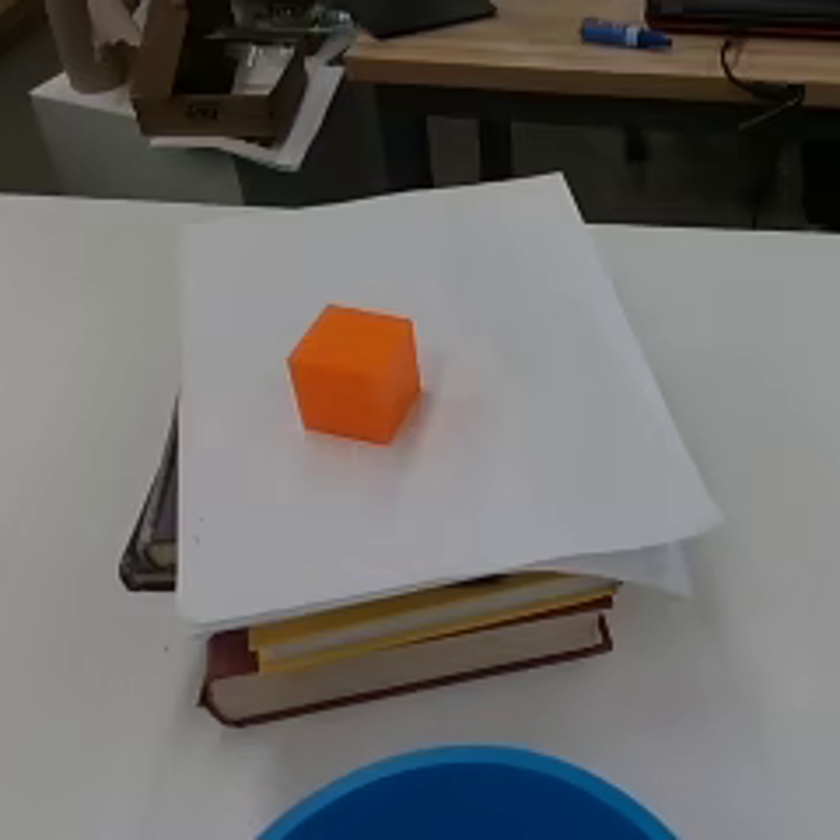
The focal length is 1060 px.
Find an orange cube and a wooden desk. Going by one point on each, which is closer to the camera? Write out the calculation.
Orange cube: at (355, 372), depth ≈ 43.5 cm
Wooden desk: at (705, 61), depth ≈ 121.1 cm
Compare the depths: 43.5 < 121.1
Answer: orange cube
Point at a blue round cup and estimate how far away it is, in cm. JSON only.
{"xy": [463, 796], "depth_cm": 36.1}
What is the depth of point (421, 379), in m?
0.489
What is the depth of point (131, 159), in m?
1.634
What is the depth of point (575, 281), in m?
0.539
